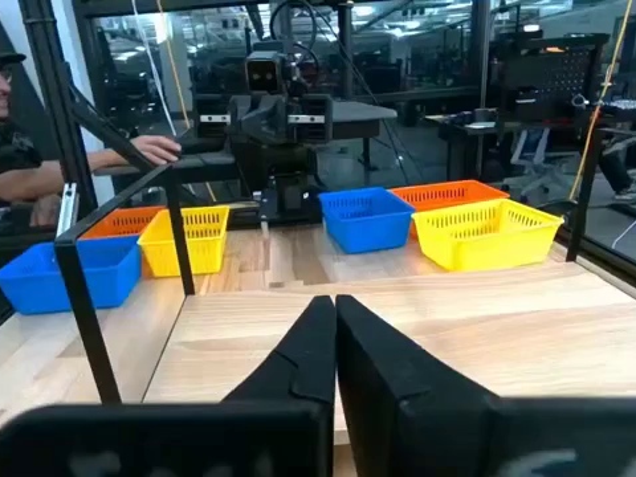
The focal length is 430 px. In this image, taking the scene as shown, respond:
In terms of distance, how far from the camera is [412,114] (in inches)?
141.24

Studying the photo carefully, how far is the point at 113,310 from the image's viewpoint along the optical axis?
50.3 centimetres

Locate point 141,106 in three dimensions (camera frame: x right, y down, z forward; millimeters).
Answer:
(-1463, -1091, 3489)

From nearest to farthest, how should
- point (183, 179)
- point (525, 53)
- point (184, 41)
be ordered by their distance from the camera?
1. point (183, 179)
2. point (525, 53)
3. point (184, 41)

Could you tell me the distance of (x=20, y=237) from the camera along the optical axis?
749mm

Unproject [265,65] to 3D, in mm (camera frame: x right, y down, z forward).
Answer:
(-68, -224, 557)

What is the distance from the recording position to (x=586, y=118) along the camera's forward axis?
238.8cm

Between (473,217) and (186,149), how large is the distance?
2.824ft

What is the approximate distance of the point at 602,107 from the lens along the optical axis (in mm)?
2449

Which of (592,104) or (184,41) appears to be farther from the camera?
(184,41)

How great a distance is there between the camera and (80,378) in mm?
384

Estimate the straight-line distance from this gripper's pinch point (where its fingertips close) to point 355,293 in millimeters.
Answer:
311

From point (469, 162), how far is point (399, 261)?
8.758 feet

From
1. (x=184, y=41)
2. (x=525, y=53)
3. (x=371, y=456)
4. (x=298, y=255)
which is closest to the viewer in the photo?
(x=371, y=456)

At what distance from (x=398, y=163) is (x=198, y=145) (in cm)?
269.4

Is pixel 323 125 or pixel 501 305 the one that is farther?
pixel 323 125

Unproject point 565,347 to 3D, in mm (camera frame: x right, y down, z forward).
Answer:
(183, 81, 326)

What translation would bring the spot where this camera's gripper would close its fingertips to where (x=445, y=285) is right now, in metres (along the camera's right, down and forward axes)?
(0.118, 0.026, 0.313)

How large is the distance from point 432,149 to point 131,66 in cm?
252.8

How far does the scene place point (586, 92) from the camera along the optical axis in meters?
2.379

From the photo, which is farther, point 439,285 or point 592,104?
point 592,104

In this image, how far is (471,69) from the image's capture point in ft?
11.555

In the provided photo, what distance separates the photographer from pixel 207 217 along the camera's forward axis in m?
0.691

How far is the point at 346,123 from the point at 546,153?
2021mm

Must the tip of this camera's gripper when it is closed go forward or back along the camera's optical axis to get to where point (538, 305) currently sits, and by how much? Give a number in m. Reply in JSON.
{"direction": "forward", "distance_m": 0.273}

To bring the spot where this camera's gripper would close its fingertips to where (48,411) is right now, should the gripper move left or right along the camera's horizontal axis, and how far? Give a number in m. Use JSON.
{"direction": "left", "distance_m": 0.027}

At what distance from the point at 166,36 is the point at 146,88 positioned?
1.469ft
